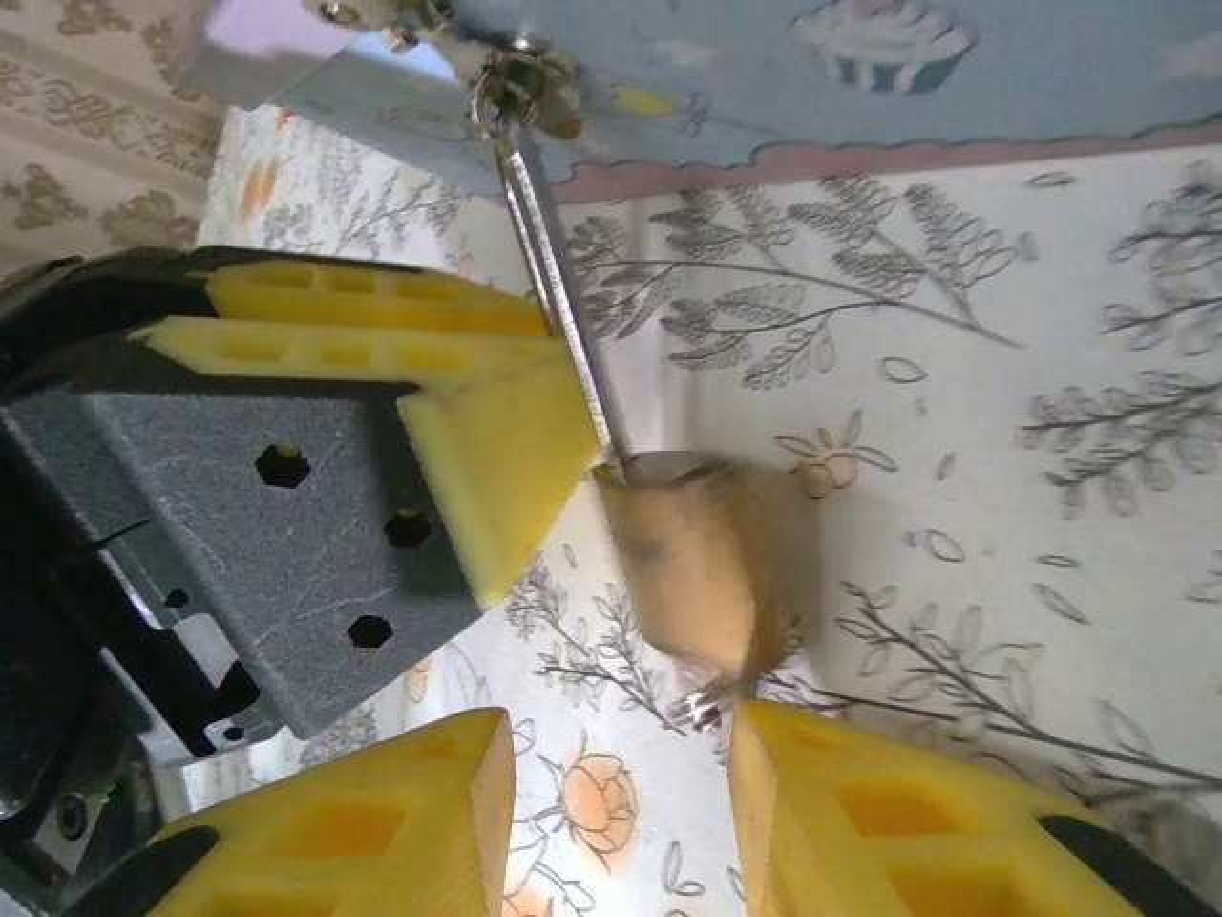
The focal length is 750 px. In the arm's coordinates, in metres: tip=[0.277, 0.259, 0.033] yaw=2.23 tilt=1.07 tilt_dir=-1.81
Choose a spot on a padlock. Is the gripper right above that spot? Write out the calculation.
Padlock: at (692, 562)
Where the gripper would land: (724, 736)
Error right in the picture ≈ 0.007 m (measured parallel to the ground, though from here the point appears left of the landing spot)
Error up in the picture ≈ 0.022 m
Picture right, in the arm's axes = (cos(yaw), sin(yaw)) = (cos(2.23), sin(2.23)) = (-0.612, 0.790)
Picture up, in the arm's axes = (-sin(yaw), cos(yaw)) = (-0.790, -0.612)
Move = error right × picture right + error up × picture up = 0.007 × (-0.612, 0.790) + 0.022 × (-0.790, -0.612) = (-0.022, -0.008) m
New position = tip + move = (0.277, 0.259) + (-0.022, -0.008) = (0.255, 0.251) m
Length of the move = √((-0.022)² + (-0.008)²) = 0.023 m
Lined up (within 0.02 m)? 0.023 ≥ 0.02, so no
